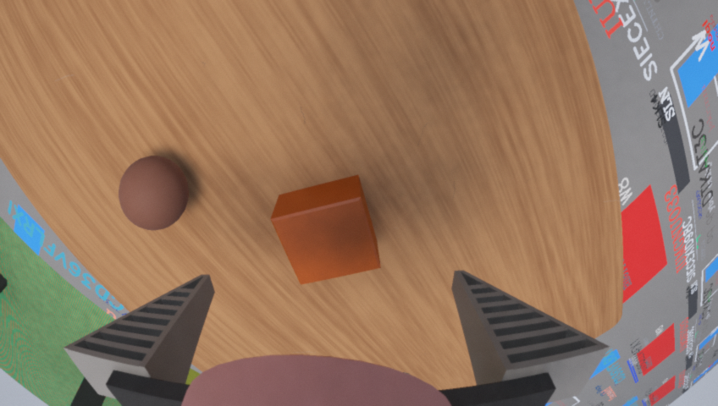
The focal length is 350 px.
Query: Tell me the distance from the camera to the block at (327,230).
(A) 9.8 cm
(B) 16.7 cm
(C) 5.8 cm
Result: (B) 16.7 cm
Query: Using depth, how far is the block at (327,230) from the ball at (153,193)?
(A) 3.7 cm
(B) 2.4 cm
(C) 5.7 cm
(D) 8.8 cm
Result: (D) 8.8 cm
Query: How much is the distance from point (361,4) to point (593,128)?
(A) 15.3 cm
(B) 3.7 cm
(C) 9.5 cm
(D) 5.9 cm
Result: (A) 15.3 cm
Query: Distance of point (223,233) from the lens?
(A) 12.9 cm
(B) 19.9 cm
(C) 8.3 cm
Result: (B) 19.9 cm
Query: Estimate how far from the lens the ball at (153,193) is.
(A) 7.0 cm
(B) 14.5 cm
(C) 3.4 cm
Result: (B) 14.5 cm
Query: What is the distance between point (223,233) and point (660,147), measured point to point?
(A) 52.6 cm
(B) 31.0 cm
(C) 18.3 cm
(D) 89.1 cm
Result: (B) 31.0 cm
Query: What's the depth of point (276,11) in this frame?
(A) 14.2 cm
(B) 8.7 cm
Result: (A) 14.2 cm
